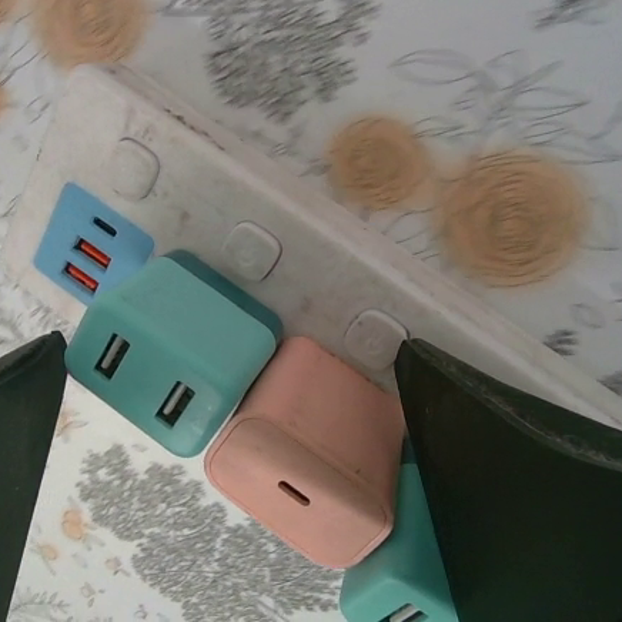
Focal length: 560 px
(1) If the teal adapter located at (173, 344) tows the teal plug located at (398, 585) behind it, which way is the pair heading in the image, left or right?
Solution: left
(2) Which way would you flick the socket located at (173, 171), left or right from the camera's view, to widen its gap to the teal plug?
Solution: left
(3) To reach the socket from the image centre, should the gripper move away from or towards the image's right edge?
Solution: away from
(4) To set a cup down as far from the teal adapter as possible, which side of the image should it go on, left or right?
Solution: right
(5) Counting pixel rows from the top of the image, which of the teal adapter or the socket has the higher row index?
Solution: the teal adapter
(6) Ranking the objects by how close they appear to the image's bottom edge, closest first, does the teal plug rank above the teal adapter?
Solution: yes
